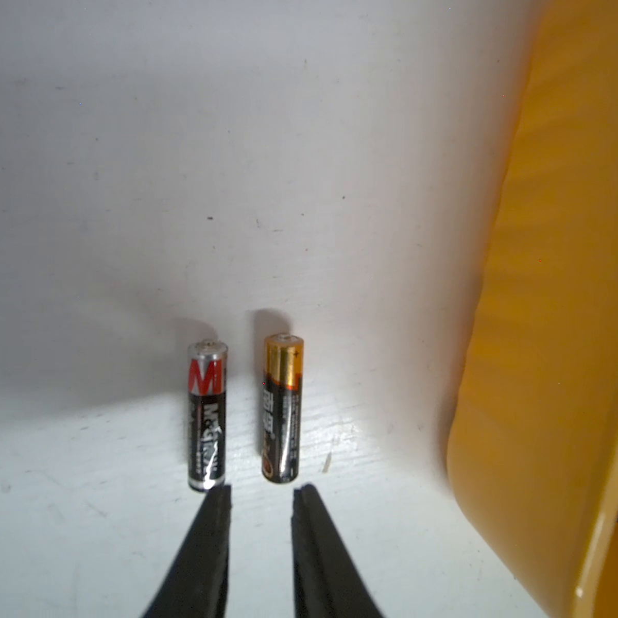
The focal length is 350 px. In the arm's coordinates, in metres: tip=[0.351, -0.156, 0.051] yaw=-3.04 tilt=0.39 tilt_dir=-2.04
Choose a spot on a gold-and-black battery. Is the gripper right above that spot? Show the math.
Gold-and-black battery: at (281, 410)
Spot straight below the gripper: (244, 431)
Gap right in the image ≈ 0.011 m
Gap up in the image ≈ 0.012 m
Image right, in the arm's axes = (cos(yaw), sin(yaw)) = (cos(-3.04), sin(-3.04)) = (-0.995, -0.101)
Image up, in the arm's axes = (-sin(yaw), cos(yaw)) = (0.101, -0.995)
Move = gap right × image right + gap up × image up = 0.011 × (-0.995, -0.101) + 0.012 × (0.101, -0.995) = (-0.010, -0.013) m
New position = tip + move = (0.351, -0.156) + (-0.010, -0.013) = (0.341, -0.169) m
Distance to move = √((-0.010)² + (-0.013)²) = 0.016 m
Lined up (within 0.02 m)? 0.016 < 0.02, so yes
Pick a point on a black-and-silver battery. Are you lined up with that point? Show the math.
Black-and-silver battery: at (206, 423)
Spot straight below the gripper: (244, 431)
Gap right in the image ≈ -0.014 m
Gap up in the image ≈ 0.009 m
Image right, in the arm's axes = (cos(yaw), sin(yaw)) = (cos(-3.04), sin(-3.04)) = (-0.995, -0.101)
Image up, in the arm's axes = (-sin(yaw), cos(yaw)) = (0.101, -0.995)
Move = gap right × image right + gap up × image up = -0.014 × (-0.995, -0.101) + 0.009 × (0.101, -0.995) = (0.015, -0.008) m
New position = tip + move = (0.351, -0.156) + (0.015, -0.008) = (0.366, -0.164) m
Distance to move = √(0.015² + (-0.008)²) = 0.017 m
Lined up (within 0.02 m)? 0.017 < 0.02, so yes
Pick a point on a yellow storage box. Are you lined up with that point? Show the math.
Yellow storage box: at (550, 321)
Spot straight below the gripper: (244, 431)
Gap right in the image ≈ 0.085 m
Gap up in the image ≈ 0.044 m
Image right, in the arm's axes = (cos(yaw), sin(yaw)) = (cos(-3.04), sin(-3.04)) = (-0.995, -0.101)
Image up, in the arm's axes = (-sin(yaw), cos(yaw)) = (0.101, -0.995)
Move = gap right × image right + gap up × image up = 0.085 × (-0.995, -0.101) + 0.044 × (0.101, -0.995) = (-0.080, -0.052) m
New position = tip + move = (0.351, -0.156) + (-0.080, -0.052) = (0.271, -0.208) m
Distance to move = √((-0.080)² + (-0.052)²) = 0.095 m
Lined up (within 0.02 m)? 0.095 ≥ 0.02, so no
